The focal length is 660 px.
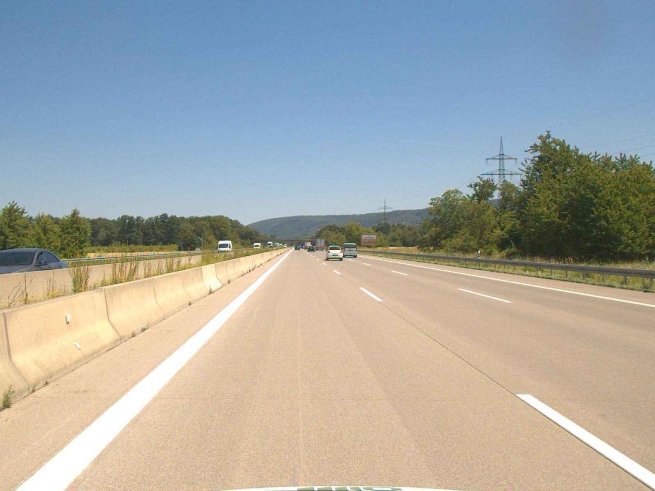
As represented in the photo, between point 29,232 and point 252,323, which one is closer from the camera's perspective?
point 252,323

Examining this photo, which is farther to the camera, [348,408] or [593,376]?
[593,376]

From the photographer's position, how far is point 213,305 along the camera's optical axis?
54.9ft

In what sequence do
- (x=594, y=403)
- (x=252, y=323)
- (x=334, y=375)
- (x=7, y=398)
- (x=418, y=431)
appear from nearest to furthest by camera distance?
(x=418, y=431) → (x=7, y=398) → (x=594, y=403) → (x=334, y=375) → (x=252, y=323)

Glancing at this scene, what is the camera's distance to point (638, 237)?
53056 millimetres

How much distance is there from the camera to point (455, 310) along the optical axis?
52.6ft

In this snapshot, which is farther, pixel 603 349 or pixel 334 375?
pixel 603 349

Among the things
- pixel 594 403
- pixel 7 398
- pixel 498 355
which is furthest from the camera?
pixel 498 355

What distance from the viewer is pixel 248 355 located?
9078 mm

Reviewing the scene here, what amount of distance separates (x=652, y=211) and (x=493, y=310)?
46.2 metres

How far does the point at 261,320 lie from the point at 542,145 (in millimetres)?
56690

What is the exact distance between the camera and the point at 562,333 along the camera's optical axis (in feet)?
39.1

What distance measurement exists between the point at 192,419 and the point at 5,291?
733 cm

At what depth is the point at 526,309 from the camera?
16566mm

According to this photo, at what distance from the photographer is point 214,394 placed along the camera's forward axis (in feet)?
22.1

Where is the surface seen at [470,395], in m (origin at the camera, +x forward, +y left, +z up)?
(6.84, -1.47, -1.47)

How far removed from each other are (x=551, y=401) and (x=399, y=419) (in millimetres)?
1795

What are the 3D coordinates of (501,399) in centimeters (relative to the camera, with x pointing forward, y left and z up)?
(665, -174, -147)

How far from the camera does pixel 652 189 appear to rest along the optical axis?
5586cm

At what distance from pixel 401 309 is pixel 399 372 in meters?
8.06

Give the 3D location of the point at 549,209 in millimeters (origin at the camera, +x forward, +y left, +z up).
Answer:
(54827, -18276, 2798)

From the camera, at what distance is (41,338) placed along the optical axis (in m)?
7.45

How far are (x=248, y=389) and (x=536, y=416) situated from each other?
293 cm
